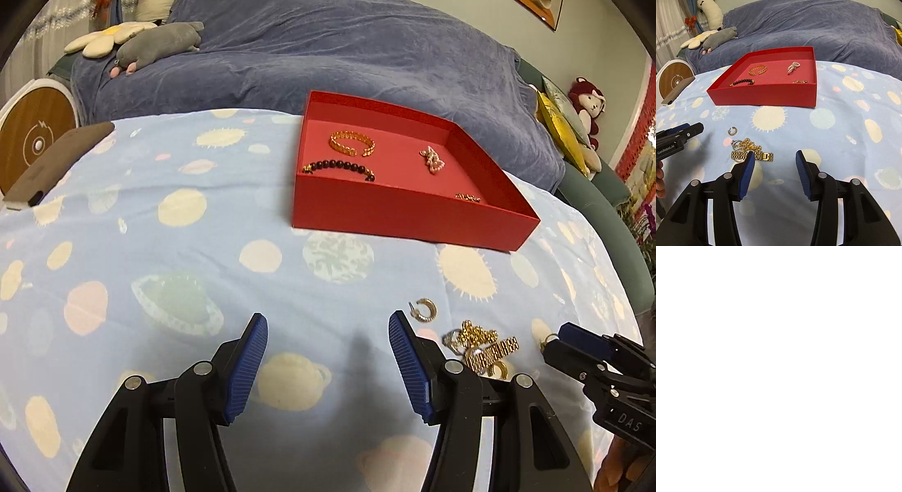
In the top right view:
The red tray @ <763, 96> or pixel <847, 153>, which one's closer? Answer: pixel <847, 153>
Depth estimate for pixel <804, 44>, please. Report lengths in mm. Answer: about 637mm
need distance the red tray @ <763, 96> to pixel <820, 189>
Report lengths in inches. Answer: about 7.2in
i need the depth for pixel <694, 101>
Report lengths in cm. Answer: about 30.8cm
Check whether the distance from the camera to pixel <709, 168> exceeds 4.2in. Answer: yes
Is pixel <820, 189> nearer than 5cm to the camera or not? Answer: no
